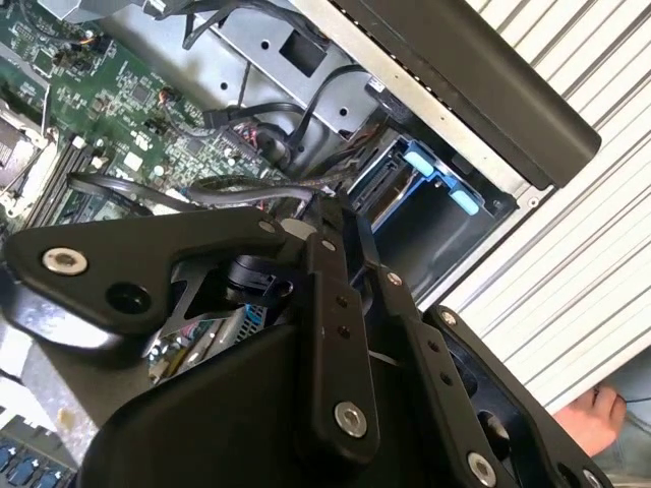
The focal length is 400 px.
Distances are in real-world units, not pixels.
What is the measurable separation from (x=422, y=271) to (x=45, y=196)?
1.093ft

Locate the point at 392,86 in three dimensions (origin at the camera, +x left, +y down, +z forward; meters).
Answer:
(-0.030, -0.070, 0.180)

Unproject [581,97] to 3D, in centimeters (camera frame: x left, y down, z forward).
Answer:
(-21.4, -12.1, 33.1)

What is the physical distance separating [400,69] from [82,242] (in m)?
0.151

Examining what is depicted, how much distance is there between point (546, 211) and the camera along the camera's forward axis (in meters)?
0.366

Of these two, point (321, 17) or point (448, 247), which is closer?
point (321, 17)

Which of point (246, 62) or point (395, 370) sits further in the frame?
point (246, 62)

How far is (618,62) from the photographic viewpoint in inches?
12.61

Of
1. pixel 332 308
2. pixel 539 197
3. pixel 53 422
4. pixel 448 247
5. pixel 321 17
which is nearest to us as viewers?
pixel 53 422

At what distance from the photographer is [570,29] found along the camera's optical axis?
0.314m

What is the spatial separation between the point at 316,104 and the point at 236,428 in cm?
22.2

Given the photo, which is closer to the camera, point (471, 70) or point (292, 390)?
point (292, 390)

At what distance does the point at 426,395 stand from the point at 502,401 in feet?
0.099

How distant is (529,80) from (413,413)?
0.163 meters

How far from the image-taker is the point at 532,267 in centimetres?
38.5

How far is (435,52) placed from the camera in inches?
6.82

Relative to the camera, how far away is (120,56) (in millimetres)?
322

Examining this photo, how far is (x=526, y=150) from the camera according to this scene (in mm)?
185

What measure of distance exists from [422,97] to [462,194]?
54 millimetres

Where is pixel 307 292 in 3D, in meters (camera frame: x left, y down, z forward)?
(0.004, 0.011, 0.093)

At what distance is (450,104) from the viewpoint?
18.1cm

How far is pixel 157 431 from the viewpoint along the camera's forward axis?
5.5 centimetres

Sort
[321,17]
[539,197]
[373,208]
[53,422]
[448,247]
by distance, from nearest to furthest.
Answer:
[53,422], [321,17], [539,197], [373,208], [448,247]
